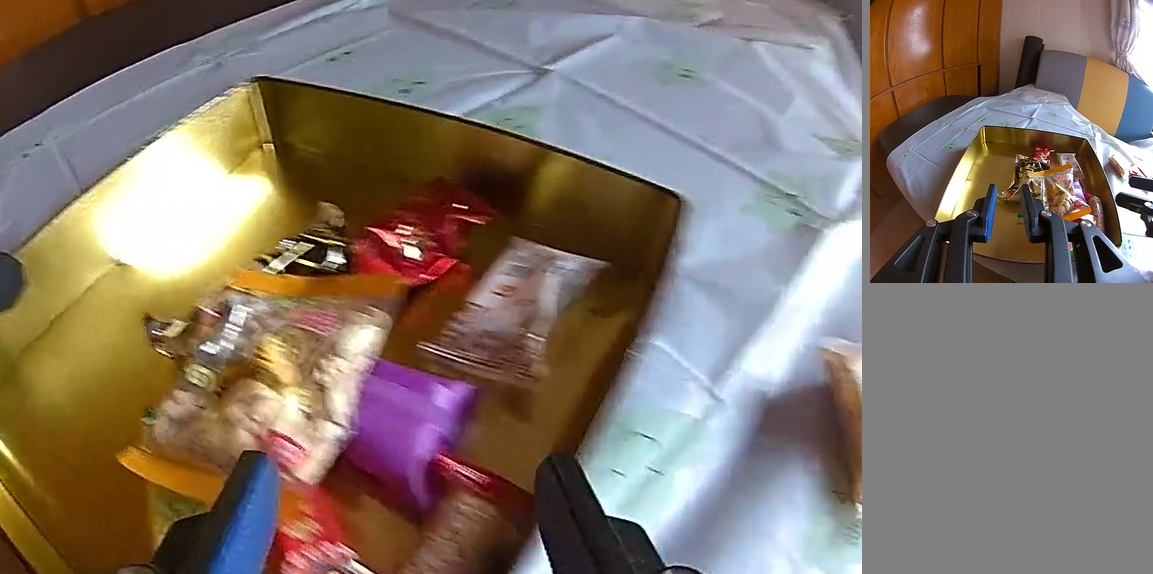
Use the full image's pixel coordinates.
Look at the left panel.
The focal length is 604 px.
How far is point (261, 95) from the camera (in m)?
0.36
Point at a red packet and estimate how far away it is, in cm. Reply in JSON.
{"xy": [420, 236], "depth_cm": 28.7}
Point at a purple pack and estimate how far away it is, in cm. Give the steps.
Location: (410, 427)
Edges: (380, 485), (428, 374)
Size in pixels = √((428 - 380)² + (485 - 374)²) = 121 px
Physical size ≈ 4.2 cm
Depth = focal length · physical size / size in pixels = 604 · 4.2 / 121 = 21.0 cm
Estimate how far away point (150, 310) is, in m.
0.29
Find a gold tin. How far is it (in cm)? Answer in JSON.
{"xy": [615, 299], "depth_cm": 27.0}
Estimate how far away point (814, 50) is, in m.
0.46
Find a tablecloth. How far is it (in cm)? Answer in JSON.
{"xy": [704, 133], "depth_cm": 36.2}
